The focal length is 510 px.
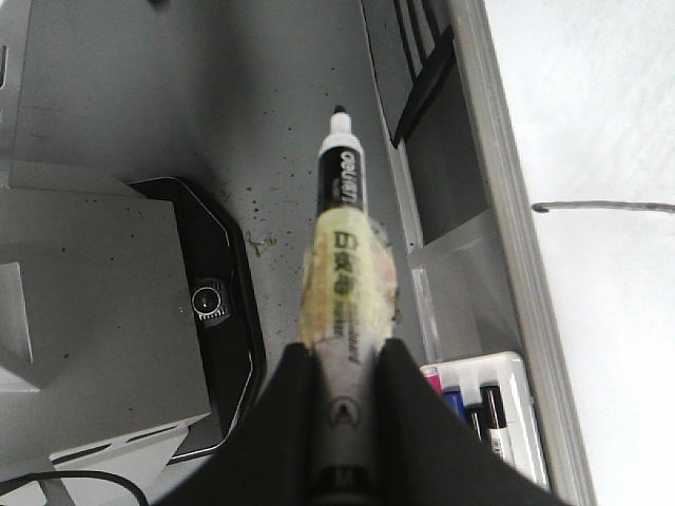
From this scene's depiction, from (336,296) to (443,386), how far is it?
1.092 ft

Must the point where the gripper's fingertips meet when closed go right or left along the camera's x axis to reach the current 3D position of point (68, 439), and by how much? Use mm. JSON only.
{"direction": "left", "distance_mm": 290}

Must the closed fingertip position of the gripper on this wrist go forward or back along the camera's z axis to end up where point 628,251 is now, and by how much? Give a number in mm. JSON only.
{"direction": "forward", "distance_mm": 122}

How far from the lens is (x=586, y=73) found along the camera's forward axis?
0.250 metres

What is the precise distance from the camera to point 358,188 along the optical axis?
0.484 feet

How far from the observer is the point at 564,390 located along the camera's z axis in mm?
262

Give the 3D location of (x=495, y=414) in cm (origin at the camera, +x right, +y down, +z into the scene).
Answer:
(12.1, 13.7, 41.1)

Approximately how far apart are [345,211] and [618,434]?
0.194 m

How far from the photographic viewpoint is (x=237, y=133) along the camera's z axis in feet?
3.744

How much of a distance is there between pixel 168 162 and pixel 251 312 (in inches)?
14.89

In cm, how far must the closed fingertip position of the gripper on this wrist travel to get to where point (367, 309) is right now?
1.7

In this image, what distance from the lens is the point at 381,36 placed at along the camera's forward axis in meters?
0.625

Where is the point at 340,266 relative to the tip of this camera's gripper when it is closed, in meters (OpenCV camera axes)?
(-0.001, -0.026, 0.008)

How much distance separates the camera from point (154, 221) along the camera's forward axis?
2.730 feet

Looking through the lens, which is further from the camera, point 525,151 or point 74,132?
point 74,132

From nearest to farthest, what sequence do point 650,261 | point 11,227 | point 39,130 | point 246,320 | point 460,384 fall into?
point 650,261
point 460,384
point 11,227
point 246,320
point 39,130

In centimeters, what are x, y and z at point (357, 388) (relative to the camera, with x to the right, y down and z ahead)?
(0.3, 2.8, 10.0)

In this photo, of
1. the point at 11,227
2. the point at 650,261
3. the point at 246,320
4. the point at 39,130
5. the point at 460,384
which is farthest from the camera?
the point at 39,130

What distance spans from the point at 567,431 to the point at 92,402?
53.1cm

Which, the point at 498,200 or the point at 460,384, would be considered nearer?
the point at 498,200

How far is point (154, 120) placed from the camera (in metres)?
1.136

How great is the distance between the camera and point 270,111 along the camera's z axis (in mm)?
1153

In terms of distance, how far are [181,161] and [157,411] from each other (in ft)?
1.932

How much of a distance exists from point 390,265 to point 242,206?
39.53 inches

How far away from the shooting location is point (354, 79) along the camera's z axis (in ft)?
3.848

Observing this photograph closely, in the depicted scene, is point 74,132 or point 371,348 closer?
point 371,348

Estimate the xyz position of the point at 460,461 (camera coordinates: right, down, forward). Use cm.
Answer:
(1.6, 2.9, 6.9)
